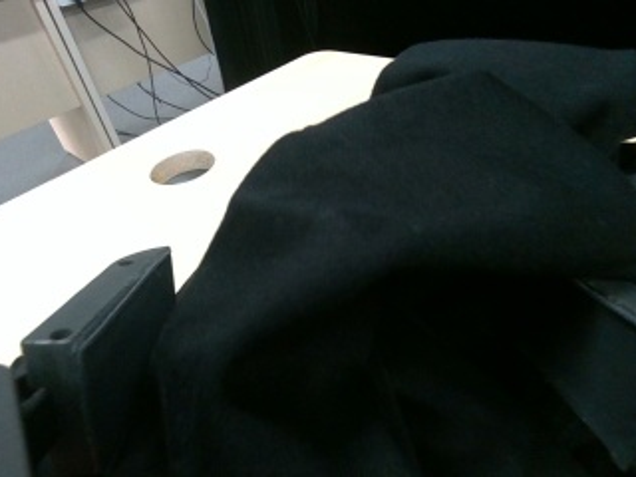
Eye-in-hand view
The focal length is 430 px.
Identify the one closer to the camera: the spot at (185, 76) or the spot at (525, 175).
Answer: The spot at (525, 175).
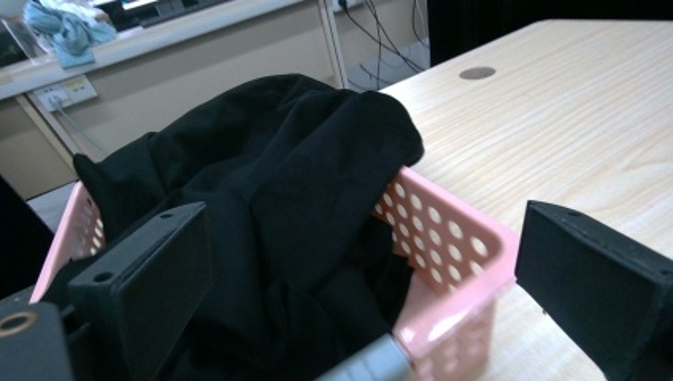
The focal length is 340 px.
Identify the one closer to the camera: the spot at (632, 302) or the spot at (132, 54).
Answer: The spot at (632, 302).
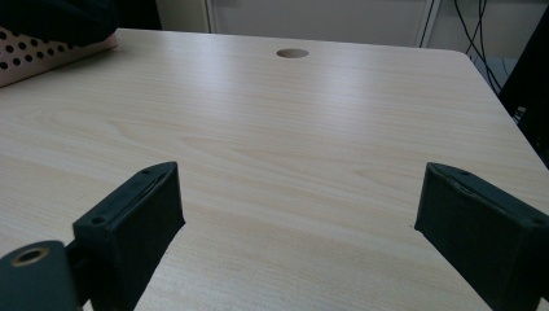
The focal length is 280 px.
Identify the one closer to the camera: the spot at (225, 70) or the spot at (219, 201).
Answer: The spot at (219, 201).
